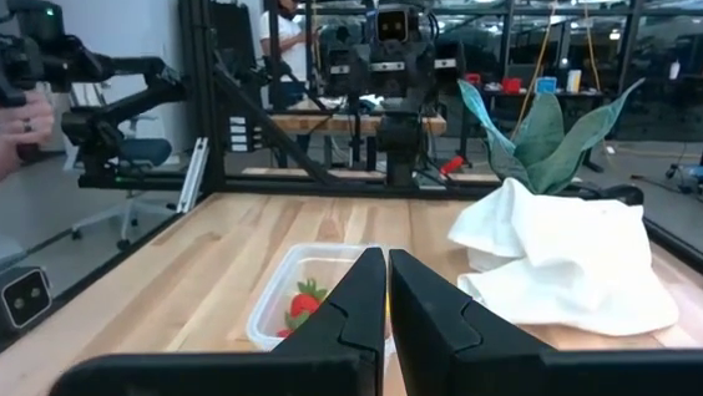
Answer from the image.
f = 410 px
Q1. Distance of the surface at (420, 363) from the lens? Tell me briefly.
A1. 0.078 m from the camera.

Q2. Assess if the surface at (202, 1) is at a larger distance from the camera than the surface at (480, 245). (yes/no)
A2. yes

Q3. What's the depth to the surface at (638, 274)? Tell me briefly.
A3. 0.390 m from the camera.

